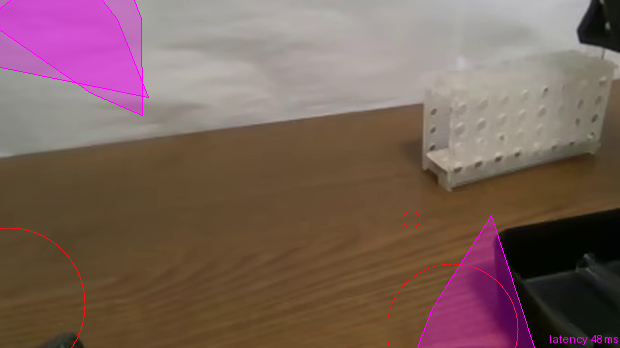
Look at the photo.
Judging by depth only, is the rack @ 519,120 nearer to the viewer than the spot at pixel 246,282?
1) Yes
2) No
2
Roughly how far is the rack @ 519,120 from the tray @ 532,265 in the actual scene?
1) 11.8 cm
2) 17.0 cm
2
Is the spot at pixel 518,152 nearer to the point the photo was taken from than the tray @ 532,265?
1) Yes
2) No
2
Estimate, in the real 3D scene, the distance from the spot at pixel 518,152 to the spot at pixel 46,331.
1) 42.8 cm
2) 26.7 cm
1
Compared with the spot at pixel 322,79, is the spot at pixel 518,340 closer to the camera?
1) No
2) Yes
2
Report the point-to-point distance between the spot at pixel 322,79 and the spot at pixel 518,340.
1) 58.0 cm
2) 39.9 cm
2
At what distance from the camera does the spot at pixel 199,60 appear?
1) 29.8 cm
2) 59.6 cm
2
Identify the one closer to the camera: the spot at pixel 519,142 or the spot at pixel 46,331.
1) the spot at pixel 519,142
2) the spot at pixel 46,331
2
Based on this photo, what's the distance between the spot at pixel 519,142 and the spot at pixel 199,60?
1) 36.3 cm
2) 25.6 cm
1
